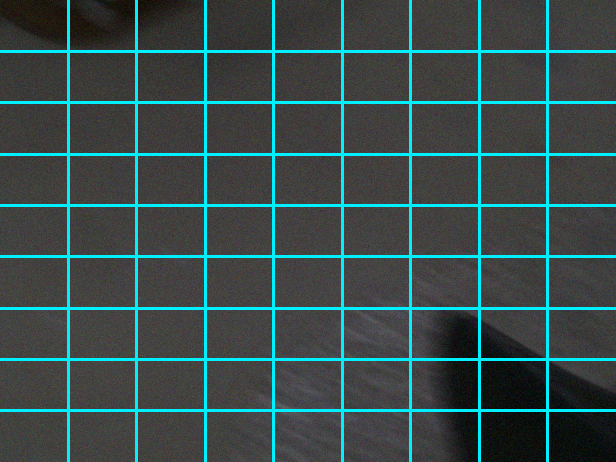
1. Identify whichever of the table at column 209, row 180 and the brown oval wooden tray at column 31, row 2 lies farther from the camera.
The table.
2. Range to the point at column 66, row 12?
Maybe 35.7 cm.
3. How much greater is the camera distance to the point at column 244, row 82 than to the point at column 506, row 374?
It's 30.6 cm deeper.
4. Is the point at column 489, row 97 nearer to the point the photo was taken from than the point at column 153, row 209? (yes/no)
no
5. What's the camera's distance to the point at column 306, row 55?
Its depth is about 43.0 cm.
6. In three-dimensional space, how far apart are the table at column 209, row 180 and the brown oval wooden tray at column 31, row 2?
Best guess: 13.0 cm.
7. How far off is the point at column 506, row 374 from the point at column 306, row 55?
Close to 34.1 cm.
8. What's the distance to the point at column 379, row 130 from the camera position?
Maybe 44.8 cm.
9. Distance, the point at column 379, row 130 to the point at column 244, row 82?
Straight line: 8.7 cm.
